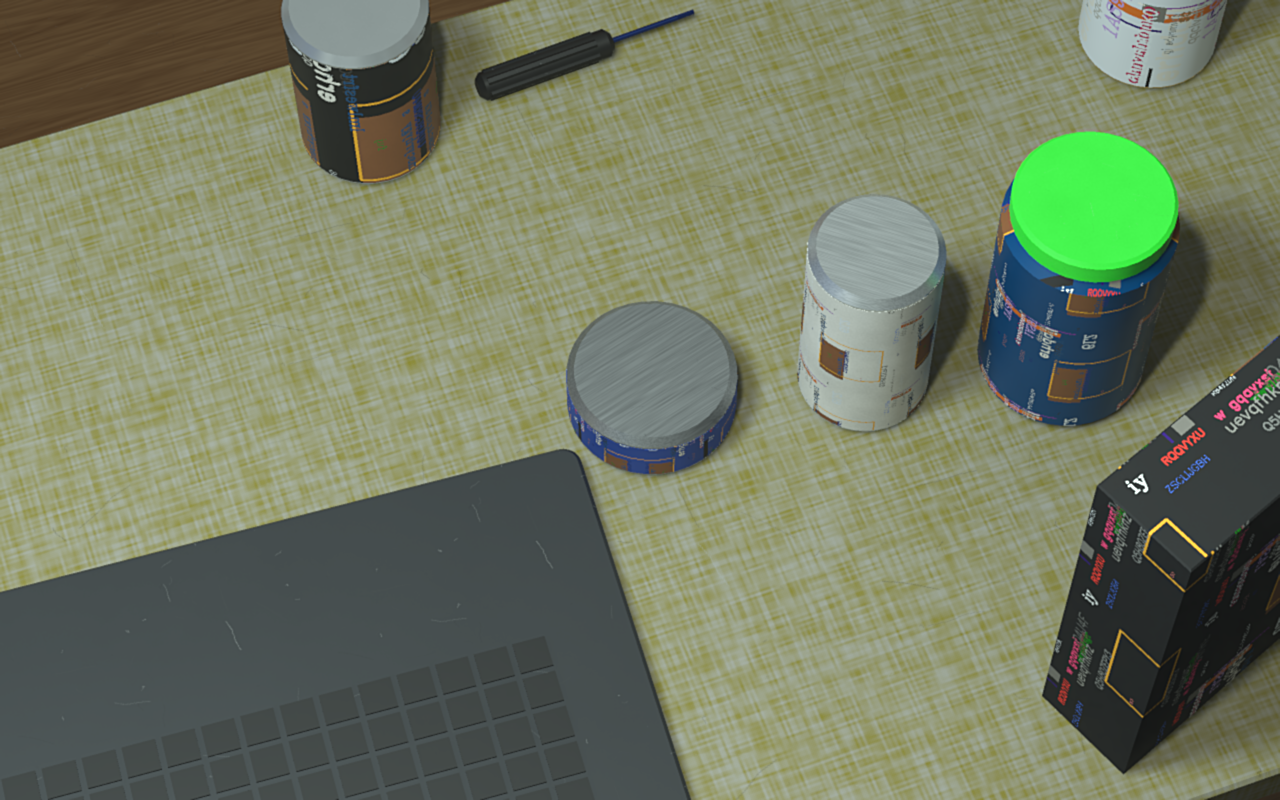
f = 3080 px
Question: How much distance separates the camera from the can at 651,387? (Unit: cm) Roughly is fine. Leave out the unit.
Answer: 152

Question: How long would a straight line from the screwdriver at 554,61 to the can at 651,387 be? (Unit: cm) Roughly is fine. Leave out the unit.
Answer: 22

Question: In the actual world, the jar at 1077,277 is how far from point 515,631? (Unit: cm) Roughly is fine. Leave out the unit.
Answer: 32

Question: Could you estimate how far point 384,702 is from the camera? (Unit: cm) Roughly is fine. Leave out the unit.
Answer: 146

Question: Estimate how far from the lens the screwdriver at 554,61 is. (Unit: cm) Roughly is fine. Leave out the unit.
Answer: 164

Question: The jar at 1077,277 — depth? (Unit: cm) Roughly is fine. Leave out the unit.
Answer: 143

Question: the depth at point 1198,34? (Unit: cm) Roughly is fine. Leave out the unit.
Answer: 161

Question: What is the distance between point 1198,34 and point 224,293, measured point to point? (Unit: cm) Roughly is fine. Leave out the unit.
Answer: 53

